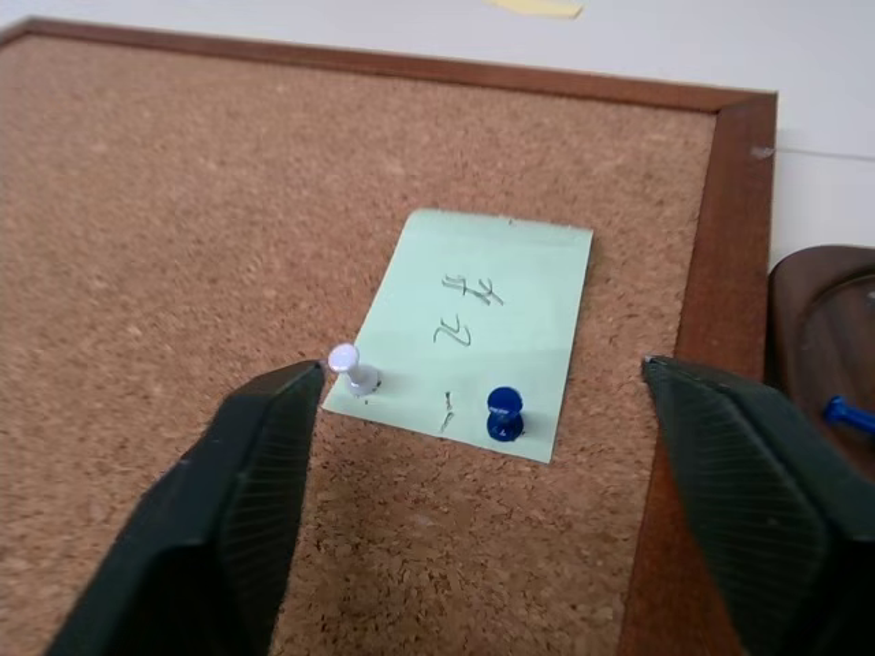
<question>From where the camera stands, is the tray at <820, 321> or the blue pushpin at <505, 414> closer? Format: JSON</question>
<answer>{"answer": "blue pushpin"}</answer>
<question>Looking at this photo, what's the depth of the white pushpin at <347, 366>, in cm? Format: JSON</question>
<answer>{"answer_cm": 11.3}</answer>
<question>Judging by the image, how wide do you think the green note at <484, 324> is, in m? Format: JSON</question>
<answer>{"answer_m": 0.051}</answer>
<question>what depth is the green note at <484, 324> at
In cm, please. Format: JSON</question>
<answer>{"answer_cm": 13.1}</answer>
